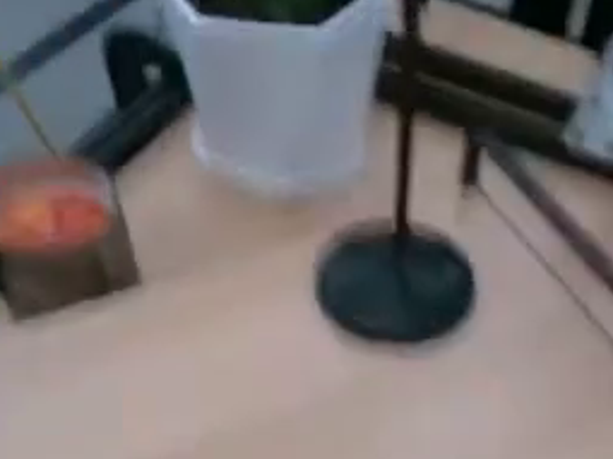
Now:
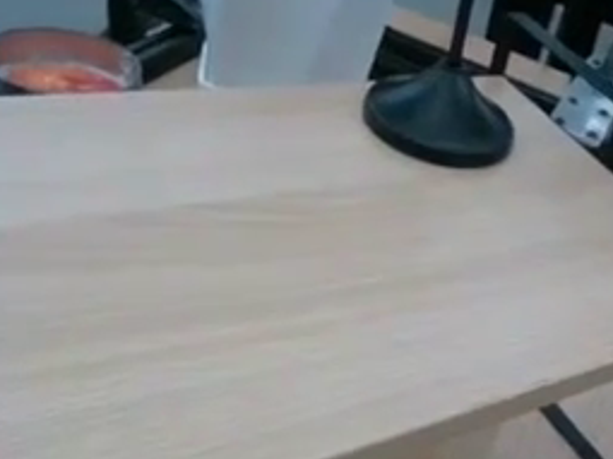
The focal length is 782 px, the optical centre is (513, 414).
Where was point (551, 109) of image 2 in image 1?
[567, 116]
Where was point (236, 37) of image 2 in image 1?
[221, 114]
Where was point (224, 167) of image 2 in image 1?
[171, 399]
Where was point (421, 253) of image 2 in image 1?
out of view
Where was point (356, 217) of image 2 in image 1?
[304, 444]
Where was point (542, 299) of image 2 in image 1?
out of view
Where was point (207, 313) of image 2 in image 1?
out of view
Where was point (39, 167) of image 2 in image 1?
out of view
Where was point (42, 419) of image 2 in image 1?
out of view
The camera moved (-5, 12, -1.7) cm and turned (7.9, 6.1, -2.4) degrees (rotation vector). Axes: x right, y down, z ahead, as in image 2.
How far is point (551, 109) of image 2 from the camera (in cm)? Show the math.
In image 1: (567, 116)
Lens distortion: small
Corrected for the turn = (567, 116) rotated by (-7.9, -6.1, 2.4) degrees = (493, 235)
Shift in y = 235 - 109 = 126 px
Pixels from centre = 235 - 414 = -179 px
Depth = (focal length * move down - pixels from centre * move ahead) / shift = (782 * 12 - (-179) * (-1.7)) / 126 = (9384 - 304.3) / 126 = 9079.7 / 126 = 72.1 cm
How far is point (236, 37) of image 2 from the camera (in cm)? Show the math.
In image 1: (221, 114)
Lens distortion: small
Corrected for the turn = (221, 114) rotated by (-7.9, -6.1, 2.4) degrees = (148, 208)
Shift in y = 208 - 37 = 171 px
Pixels from centre = 208 - 414 = -206 px
Depth = (focal length * move down - pixels from centre * move ahead) / shift = (782 * 12 - (-206) * (-1.7)) / 171 = (9384 - 350.2) / 171 = 9033.8 / 171 = 52.8 cm
